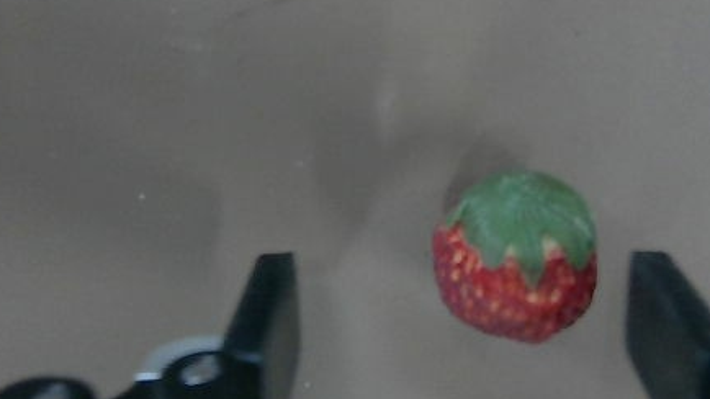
What distance lies between the strawberry seen at x=516, y=260 and the tips of the gripper?
27 mm

